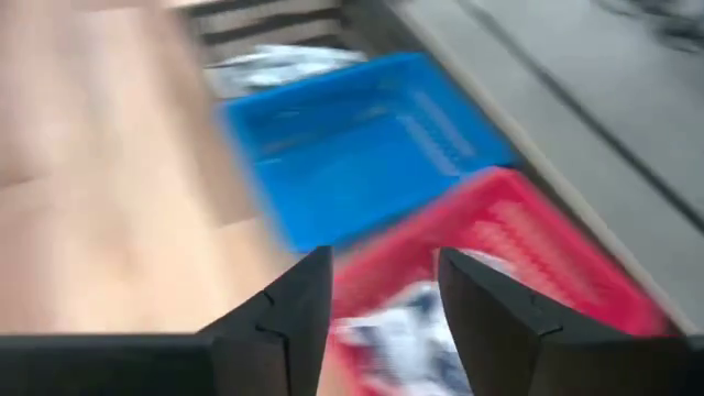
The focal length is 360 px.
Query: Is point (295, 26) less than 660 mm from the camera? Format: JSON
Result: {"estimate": true}
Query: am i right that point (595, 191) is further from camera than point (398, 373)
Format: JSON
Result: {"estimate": true}
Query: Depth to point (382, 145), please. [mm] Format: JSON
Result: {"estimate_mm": 295}
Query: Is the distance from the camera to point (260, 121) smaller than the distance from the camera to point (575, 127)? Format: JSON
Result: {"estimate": true}
